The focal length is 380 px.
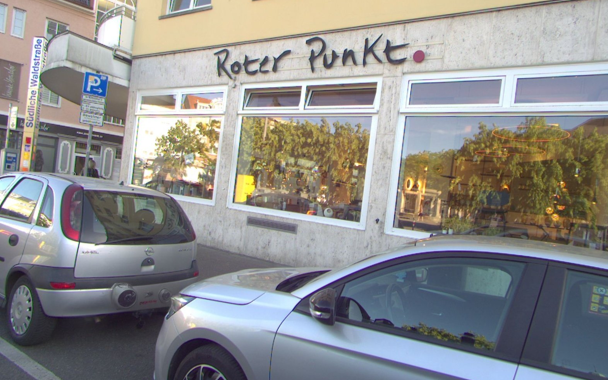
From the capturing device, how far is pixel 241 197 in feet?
28.2

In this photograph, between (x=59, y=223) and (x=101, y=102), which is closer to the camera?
(x=59, y=223)

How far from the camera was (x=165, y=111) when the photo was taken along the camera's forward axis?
1109 centimetres

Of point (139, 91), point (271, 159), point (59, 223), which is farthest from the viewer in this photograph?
point (271, 159)

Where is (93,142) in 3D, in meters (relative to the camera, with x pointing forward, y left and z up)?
(25.64, 13.78, 2.96)

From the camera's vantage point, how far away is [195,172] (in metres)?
9.17

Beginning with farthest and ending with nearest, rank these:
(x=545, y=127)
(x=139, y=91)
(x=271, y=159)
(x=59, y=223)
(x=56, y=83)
(x=271, y=159), (x=56, y=83), (x=139, y=91), (x=545, y=127), (x=59, y=223)

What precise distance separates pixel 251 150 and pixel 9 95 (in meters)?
21.8

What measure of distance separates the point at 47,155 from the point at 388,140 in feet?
82.0

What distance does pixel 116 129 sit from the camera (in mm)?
26328

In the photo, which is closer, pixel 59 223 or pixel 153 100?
pixel 59 223

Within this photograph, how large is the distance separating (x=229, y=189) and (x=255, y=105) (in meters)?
1.91

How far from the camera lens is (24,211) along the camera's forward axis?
3751mm

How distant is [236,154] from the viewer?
834cm

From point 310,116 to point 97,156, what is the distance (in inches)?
921

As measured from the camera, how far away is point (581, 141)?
11266mm

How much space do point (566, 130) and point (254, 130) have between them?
6.03 metres

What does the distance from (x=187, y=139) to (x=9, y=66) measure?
18336 mm

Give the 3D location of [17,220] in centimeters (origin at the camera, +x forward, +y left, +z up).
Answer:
(382, 279, -29)

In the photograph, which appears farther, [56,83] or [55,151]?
[55,151]

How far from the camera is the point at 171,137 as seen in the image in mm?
11312

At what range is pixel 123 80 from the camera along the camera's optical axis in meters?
10.4

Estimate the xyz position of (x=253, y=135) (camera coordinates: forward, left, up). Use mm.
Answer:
(8761, 1129, 1187)
